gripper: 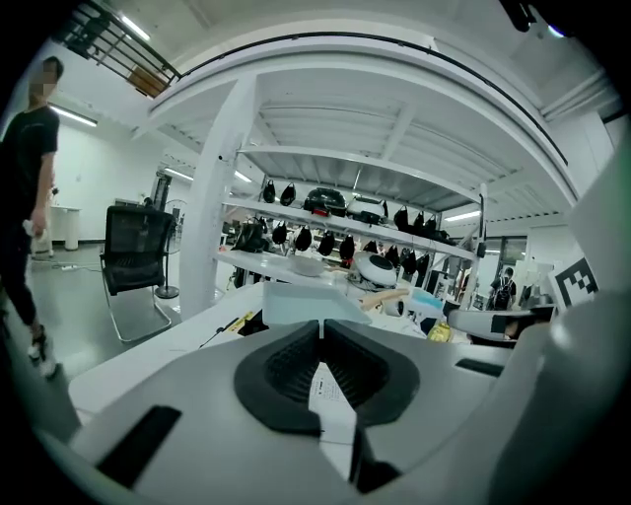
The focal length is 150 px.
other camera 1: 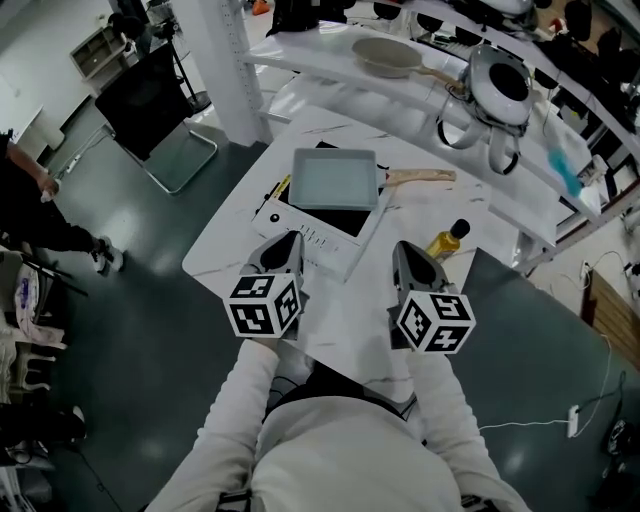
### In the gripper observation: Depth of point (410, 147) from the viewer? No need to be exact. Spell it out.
one thousand seven hundred eighteen millimetres

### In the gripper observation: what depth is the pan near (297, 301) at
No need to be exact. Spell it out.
three hundred fifty-two millimetres

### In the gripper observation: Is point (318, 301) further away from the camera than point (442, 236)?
no

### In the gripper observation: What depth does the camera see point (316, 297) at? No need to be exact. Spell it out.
three hundred eighty-three millimetres

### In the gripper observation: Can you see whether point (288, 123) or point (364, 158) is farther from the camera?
point (288, 123)

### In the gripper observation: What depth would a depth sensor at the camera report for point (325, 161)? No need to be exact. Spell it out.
nine hundred eighty-eight millimetres

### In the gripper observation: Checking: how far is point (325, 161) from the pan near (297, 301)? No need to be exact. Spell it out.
one thousand eight millimetres

